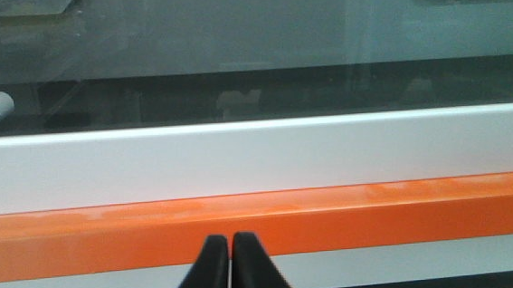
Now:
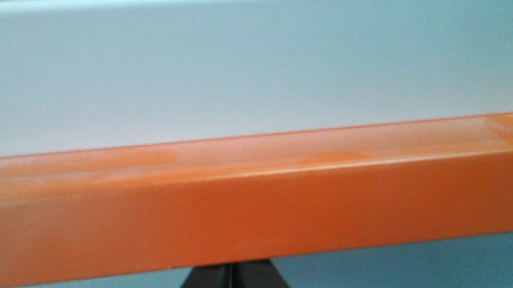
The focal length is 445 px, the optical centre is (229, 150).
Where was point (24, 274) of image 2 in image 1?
[133, 262]
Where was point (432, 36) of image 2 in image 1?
[339, 144]
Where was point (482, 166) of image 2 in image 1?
[355, 214]
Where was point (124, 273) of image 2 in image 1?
[181, 263]
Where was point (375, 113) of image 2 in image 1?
[311, 182]
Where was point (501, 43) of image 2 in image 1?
[376, 147]
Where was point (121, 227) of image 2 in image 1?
[181, 240]
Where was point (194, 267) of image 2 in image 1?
on the gripper
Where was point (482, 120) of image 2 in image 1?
[367, 187]
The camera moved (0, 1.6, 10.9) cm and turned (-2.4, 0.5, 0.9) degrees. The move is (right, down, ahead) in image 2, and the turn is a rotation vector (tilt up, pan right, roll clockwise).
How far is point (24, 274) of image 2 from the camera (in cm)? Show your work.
Match in image 1: (133, 262)
Lens distortion: small
With the camera's turn undone = (133, 262) rotated by (2.4, -0.5, -0.9) degrees = (131, 244)
Disparity in x = 131 - 24 = 107 px
Pixels from centre = 131 - 229 = -98 px
Depth = (focal length × move right - pixels from centre × move ahead) / disparity = (445 × 0 - (-98) × 10.9) / 107 = (0 - (-1068.2)) / 107 = 1068.2 / 107 = 10.0 cm
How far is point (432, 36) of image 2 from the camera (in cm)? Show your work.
Match in image 1: (339, 144)
Lens distortion: small
With the camera's turn undone = (339, 144) rotated by (2.4, -0.5, -0.9) degrees = (335, 124)
Disparity in x = 335 - 432 = -97 px
Pixels from centre = 335 - 229 = 106 px
Depth = (focal length × move right - pixels from centre × move ahead) / disparity = (445 × 0 - 106 × 10.9) / (-97) = (0 - 1155.4) / (-97) = -1155.4 / (-97) = 11.9 cm
